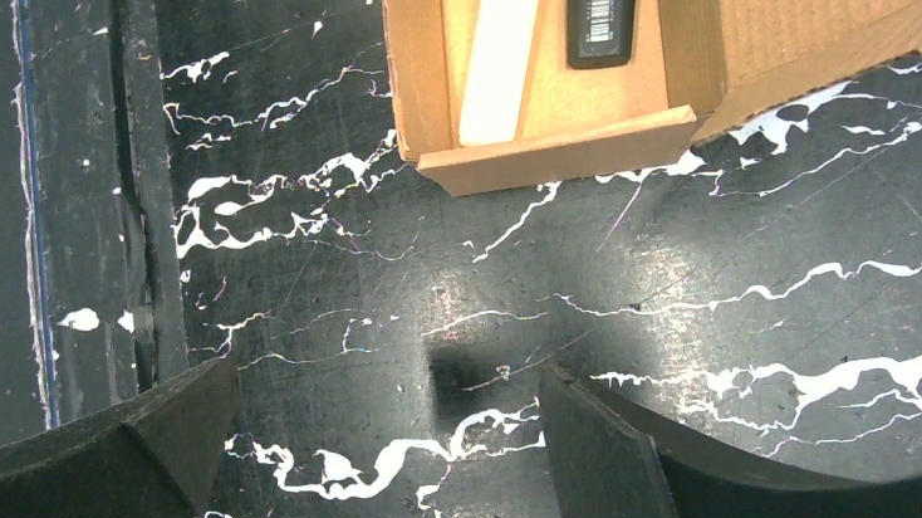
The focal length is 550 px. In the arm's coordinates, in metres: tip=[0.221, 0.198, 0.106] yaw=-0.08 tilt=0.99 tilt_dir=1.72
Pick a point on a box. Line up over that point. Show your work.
Box: pixel (730, 55)
Where the gripper would land: (457, 363)
Offset right in the image ≈ 0.095 m
Offset up in the image ≈ 0.090 m
Image right, in the arm's axes = (cos(yaw), sin(yaw)) = (cos(-0.08), sin(-0.08)) = (0.997, -0.080)
Image up, in the arm's axes = (-sin(yaw), cos(yaw)) = (0.080, 0.997)
Move = offset right * image right + offset up * image up = 0.095 * (0.997, -0.080) + 0.090 * (0.080, 0.997) = (0.102, 0.082) m
Target = tip + move = (0.221, 0.198) + (0.102, 0.082) = (0.323, 0.280) m
Length of the move = sqrt(0.102^2 + 0.082^2) = 0.131 m
Lined up before the move (within 0.02 m)? 0.131 >= 0.02, so no
